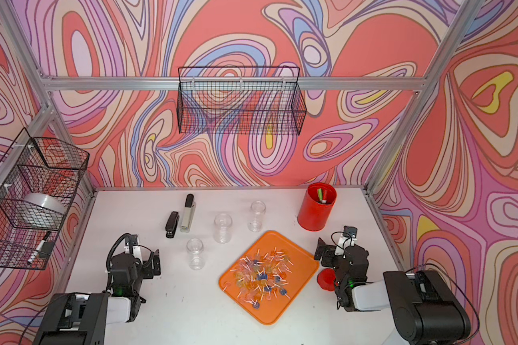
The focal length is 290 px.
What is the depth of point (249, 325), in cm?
87.2
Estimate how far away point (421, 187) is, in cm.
95.7
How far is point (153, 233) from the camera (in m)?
1.066
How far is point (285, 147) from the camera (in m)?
1.130
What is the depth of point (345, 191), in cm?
123.6
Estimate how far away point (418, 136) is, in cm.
99.2
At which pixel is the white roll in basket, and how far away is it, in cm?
(34, 209), 71.1 cm
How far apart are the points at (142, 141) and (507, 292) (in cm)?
113.4
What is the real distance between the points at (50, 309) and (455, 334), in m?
0.667
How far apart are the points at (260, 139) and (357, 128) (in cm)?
35.2
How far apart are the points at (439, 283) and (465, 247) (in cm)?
36.8
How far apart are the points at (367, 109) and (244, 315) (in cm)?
80.9
